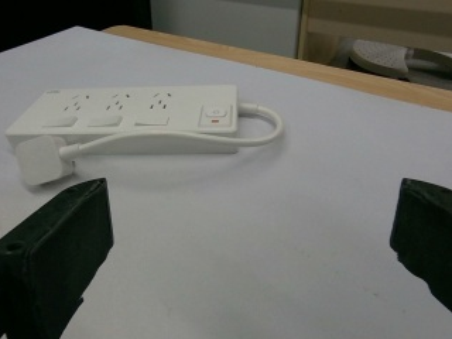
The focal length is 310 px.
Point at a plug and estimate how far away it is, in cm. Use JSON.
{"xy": [45, 167], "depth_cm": 24.2}
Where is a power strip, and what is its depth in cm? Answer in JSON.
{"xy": [82, 115], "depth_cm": 29.4}
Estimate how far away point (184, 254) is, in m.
0.199
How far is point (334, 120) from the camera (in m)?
0.308
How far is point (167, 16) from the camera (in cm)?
169.4
